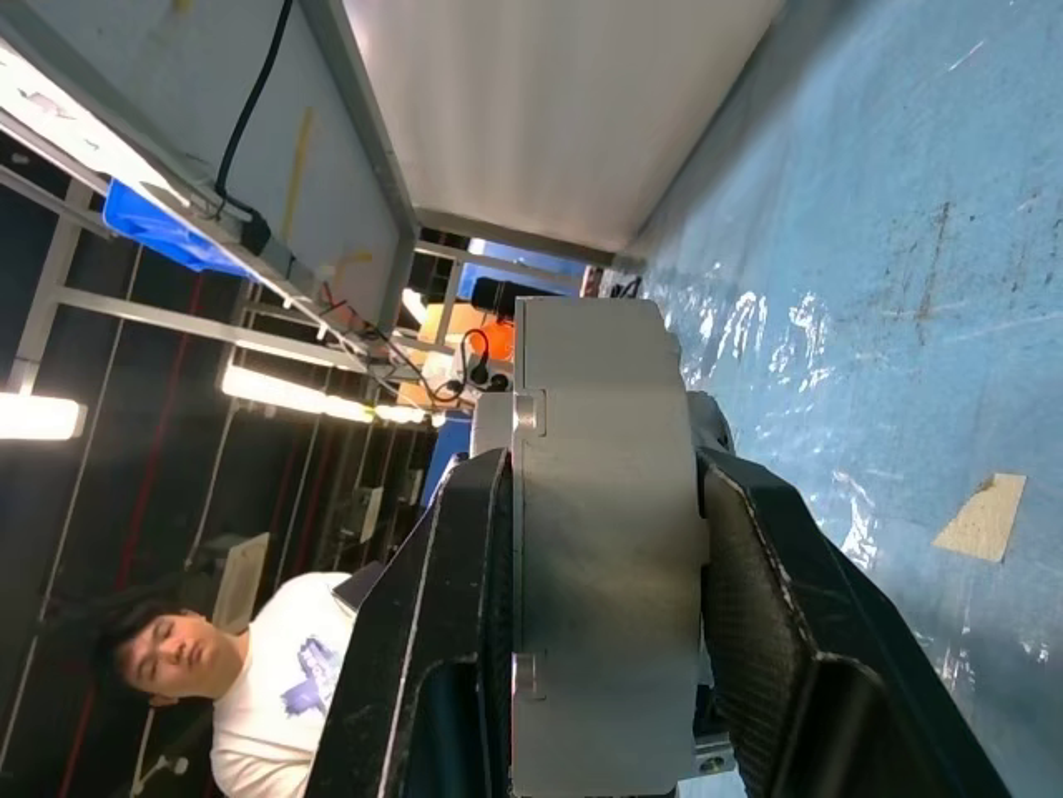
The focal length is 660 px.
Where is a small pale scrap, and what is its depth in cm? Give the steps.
Pixel: (980, 532)
Edge pixels: (967, 555), (989, 480)
Apparent size = sqrt((989 - 967)**2 + (555 - 480)**2) = 78 px
True size ~ 2.3 cm
Depth = focal length * true size / apparent size = 660 * 2.3 / 78 = 19.5 cm
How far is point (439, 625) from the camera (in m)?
0.06
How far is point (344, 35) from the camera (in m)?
0.65
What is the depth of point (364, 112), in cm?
79.5
